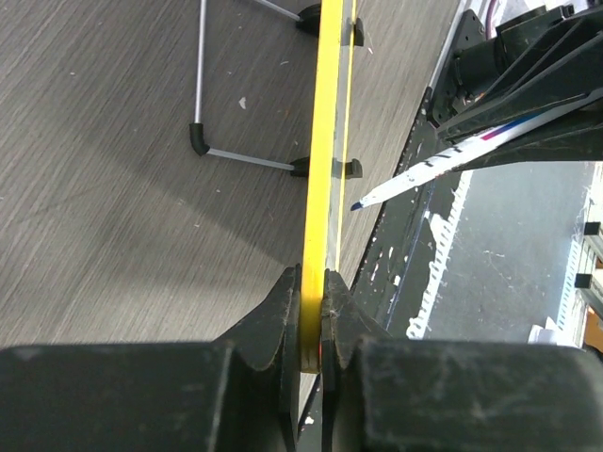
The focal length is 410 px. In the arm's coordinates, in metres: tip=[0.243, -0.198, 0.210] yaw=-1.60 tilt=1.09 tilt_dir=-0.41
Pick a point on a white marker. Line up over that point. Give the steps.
White marker: at (482, 143)
Spot straight below the gripper: (158, 271)
Error right in the picture ≈ 0.079 m
Error up in the picture ≈ 0.059 m
Picture right, in the arm's axes = (cos(yaw), sin(yaw)) = (cos(-1.60), sin(-1.60)) = (-0.029, -1.000)
Picture up, in the arm's axes = (-sin(yaw), cos(yaw)) = (1.000, -0.029)
Move = error right × picture right + error up × picture up = 0.079 × (-0.029, -1.000) + 0.059 × (1.000, -0.029) = (0.057, -0.081) m
New position = tip + move = (0.243, -0.198) + (0.057, -0.081) = (0.300, -0.279) m
Distance to move = √(0.057² + (-0.081)²) = 0.099 m
Lined up before moving (within 0.02 m)? 0.099 ≥ 0.02, so no
